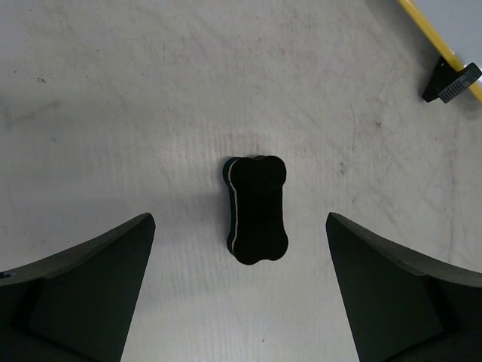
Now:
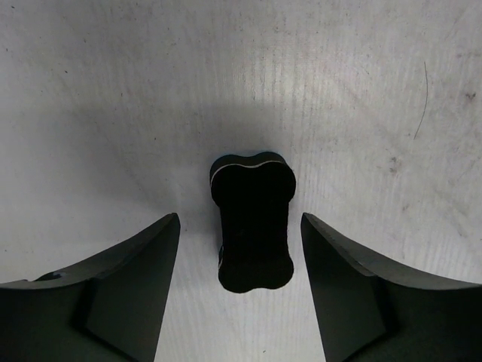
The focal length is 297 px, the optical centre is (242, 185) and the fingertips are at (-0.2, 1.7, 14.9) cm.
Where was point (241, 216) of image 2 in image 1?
[251, 196]
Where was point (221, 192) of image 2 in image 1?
[237, 178]
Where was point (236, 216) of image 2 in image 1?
[248, 196]
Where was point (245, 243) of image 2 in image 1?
[253, 218]
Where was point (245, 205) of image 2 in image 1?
[254, 187]
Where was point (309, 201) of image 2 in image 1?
[291, 194]
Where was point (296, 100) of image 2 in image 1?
[278, 121]
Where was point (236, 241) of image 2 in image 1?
[247, 217]
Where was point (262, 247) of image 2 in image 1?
[265, 222]
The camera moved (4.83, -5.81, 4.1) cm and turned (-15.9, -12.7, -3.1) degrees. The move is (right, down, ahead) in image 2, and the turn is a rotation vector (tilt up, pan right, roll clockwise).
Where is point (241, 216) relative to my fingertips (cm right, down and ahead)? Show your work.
In image 1: (251, 196)
Lens distortion: small
Corrected for the turn = (251, 196) rotated by (15.9, 12.7, 3.1) degrees = (322, 113)
Shift in y = 113 − 216 = -103 px
Pixels from centre = 113 − 185 = -72 px
Depth = (focal length × move down − pixels from centre × move ahead) ÷ shift = (297 × (-5.81) − (-72) × 4.1) ÷ (-103) = (-1725.57 − (-295.2)) ÷ (-103) = -1430.37 ÷ (-103) = 13.9 cm
Right of the camera = (x − centre x) × depth ÷ focal length = (241 − 242) × 13.9 ÷ 297 = 0.0 cm
Down from the camera = (y − centre y) × depth ÷ focal length = (216 − 185) × 13.9 ÷ 297 = 1.5 cm
Offset = (right, down, depth) − fingertips = (0.0, 1.5, 13.9) − (-0.2, 1.7, 14.9) = (0.2, -0.2, -1.0) cm
Between the fingers? yes
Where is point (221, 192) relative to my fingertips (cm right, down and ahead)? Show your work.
In image 1: (237, 178)
Lens distortion: small
Corrected for the turn = (237, 178) rotated by (15.9, 12.7, 3.1) degrees = (308, 93)
Shift in y = 93 − 192 = -99 px
Pixels from centre = 93 − 185 = -92 px
Depth = (focal length × move down − pixels from centre × move ahead) ÷ shift = (297 × (-5.81) − (-92) × 4.1) ÷ (-99) = (-1725.57 − (-377.2)) ÷ (-99) = -1348.37 ÷ (-99) = 13.6 cm
Right of the camera = (x − centre x) × depth ÷ focal length = (221 − 242) × 13.6 ÷ 297 = -1.0 cm
Down from the camera = (y − centre y) × depth ÷ focal length = (192 − 185) × 13.6 ÷ 297 = 0.3 cm
Offset = (right, down, depth) − fingertips = (-1.0, 0.3, 13.6) − (-0.2, 1.7, 14.9) = (-0.8, -1.4, -1.3) cm
Between the fingers? no
